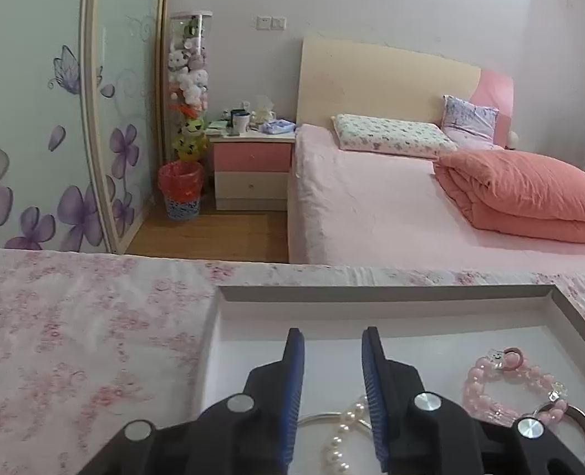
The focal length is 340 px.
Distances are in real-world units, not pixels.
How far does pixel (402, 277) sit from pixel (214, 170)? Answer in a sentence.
I'd say 173.7 cm.
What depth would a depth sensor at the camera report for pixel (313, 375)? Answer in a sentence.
Its depth is about 22.4 cm.
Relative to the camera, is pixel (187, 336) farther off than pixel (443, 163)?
nope
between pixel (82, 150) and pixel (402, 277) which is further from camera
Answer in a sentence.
Pixel (82, 150) is further.
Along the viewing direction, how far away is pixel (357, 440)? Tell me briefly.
Estimated at 18.0 cm.
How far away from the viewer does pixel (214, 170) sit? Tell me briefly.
Around 191.6 cm.
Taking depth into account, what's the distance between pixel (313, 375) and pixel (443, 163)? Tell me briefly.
About 139.6 cm apart.
